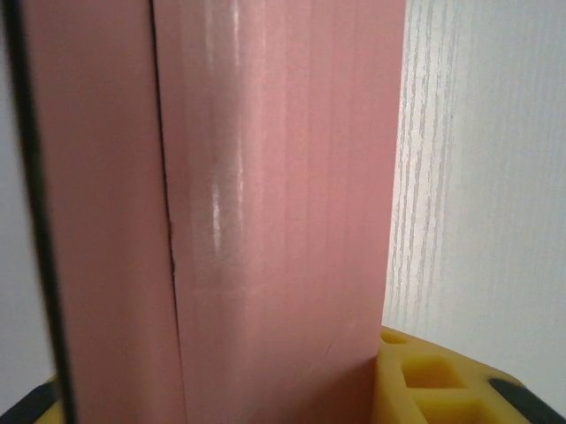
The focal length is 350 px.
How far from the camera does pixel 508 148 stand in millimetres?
164

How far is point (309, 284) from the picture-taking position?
0.202 ft

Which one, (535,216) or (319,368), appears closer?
(319,368)

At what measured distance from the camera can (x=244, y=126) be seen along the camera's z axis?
0.168ft

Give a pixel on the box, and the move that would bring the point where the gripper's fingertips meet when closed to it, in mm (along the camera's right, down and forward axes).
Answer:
[274, 203], offset (-3, -36, -37)

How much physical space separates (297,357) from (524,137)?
0.165m

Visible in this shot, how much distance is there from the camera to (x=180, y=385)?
59 millimetres

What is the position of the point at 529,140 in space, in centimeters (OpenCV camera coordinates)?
(12.0, -3.5, 16.5)

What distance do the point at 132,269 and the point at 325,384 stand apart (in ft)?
0.136

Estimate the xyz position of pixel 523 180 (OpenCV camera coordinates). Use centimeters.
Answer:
(12.0, -1.5, 16.8)

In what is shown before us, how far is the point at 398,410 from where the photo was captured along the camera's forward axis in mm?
54

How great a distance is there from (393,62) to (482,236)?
0.142 meters

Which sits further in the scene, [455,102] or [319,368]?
[455,102]

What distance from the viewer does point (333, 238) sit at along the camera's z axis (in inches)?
2.44

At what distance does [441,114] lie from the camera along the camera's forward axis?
6.22 inches

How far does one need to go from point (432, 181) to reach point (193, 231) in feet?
0.457

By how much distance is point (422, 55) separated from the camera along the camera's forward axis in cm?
15.2
